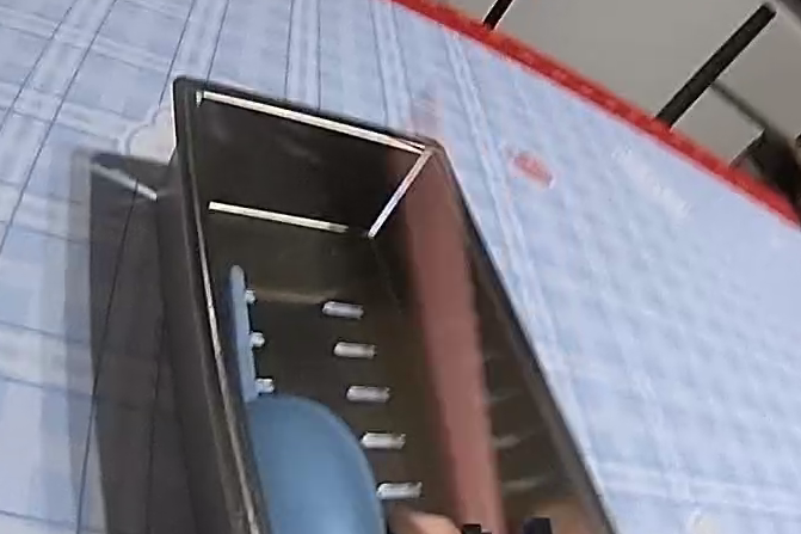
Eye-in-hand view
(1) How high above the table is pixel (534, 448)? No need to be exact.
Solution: About 0.03 metres
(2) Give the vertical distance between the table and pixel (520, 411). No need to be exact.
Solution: About 0.03 metres
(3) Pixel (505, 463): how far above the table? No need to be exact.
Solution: About 0.02 metres
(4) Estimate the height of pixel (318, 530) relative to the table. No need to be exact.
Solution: About 0.03 metres
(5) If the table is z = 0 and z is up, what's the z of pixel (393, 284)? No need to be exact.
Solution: About 0.00 metres
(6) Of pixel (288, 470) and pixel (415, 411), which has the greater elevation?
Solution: Pixel (288, 470)
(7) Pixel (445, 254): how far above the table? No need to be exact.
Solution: About 0.03 metres
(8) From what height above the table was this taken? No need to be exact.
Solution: About 0.15 metres
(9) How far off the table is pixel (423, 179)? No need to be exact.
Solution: About 0.03 metres
